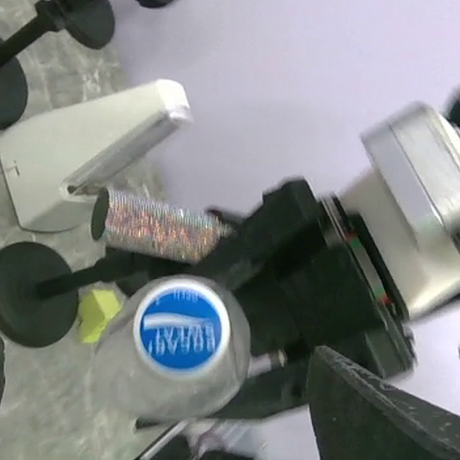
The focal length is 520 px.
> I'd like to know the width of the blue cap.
28 millimetres.
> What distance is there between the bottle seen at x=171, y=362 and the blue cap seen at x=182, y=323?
12 millimetres.
